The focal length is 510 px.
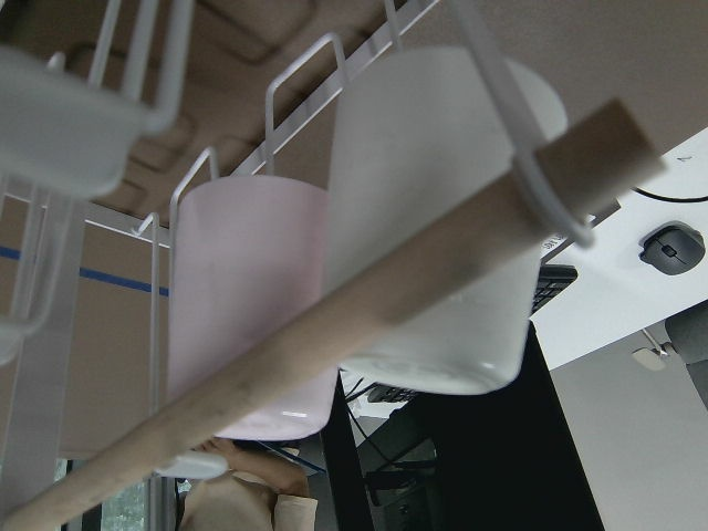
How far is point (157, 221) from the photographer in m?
0.298

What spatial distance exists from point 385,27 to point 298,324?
0.176m

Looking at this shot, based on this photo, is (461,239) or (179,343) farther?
(179,343)

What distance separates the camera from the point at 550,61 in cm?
27.3

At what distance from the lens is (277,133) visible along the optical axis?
0.274 metres

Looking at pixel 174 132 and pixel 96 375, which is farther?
pixel 96 375

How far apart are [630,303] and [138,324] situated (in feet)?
2.545

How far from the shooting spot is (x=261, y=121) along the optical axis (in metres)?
0.268

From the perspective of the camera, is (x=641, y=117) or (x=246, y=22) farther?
(x=641, y=117)

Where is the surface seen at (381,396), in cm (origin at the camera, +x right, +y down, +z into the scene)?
(4.7, 24.4, 94.1)

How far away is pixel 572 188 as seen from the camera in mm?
75

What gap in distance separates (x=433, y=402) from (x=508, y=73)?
0.524 meters

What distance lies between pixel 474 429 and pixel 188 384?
1.326ft

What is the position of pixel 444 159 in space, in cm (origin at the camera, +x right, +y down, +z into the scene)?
(2.1, -2.5, 12.2)

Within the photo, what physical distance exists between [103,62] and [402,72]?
11.7cm

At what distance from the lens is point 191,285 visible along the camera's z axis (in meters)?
0.171

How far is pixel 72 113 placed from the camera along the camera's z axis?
2.73 inches

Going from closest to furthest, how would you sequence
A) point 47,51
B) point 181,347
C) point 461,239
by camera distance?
point 461,239 < point 181,347 < point 47,51

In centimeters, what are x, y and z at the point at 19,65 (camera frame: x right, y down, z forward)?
(-4.2, -2.5, 6.4)

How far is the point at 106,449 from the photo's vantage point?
0.148 metres

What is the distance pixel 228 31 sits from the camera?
225 millimetres

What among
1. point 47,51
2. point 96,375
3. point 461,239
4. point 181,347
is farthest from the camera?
point 96,375

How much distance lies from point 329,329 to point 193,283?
0.279 ft
